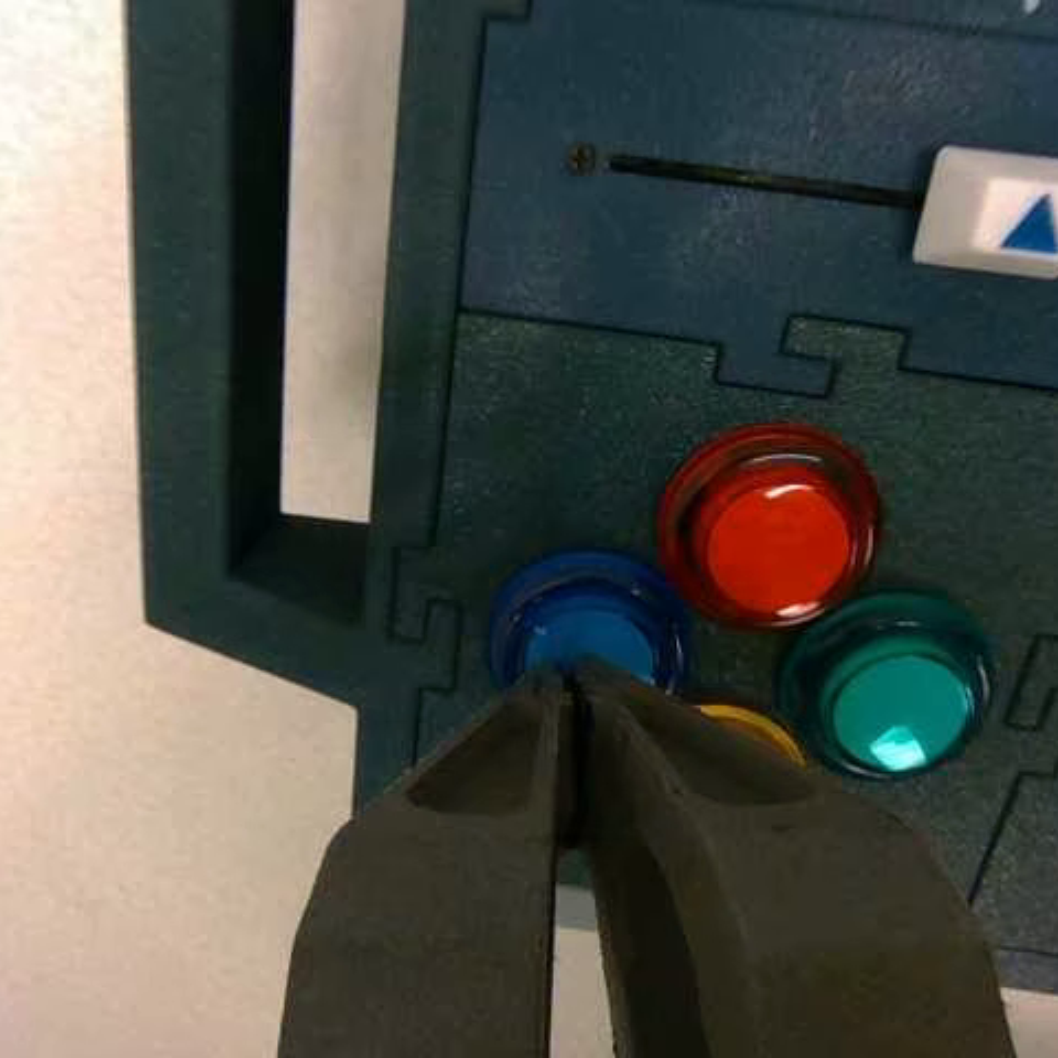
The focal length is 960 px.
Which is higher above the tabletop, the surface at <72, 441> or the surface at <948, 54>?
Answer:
The surface at <948, 54>
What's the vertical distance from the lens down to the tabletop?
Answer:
0.219 m
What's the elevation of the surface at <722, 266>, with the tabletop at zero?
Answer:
0.086 m
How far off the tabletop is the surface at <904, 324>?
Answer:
0.086 m
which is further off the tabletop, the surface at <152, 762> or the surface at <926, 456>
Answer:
The surface at <926, 456>
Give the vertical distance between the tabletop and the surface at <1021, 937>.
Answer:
0.086 m
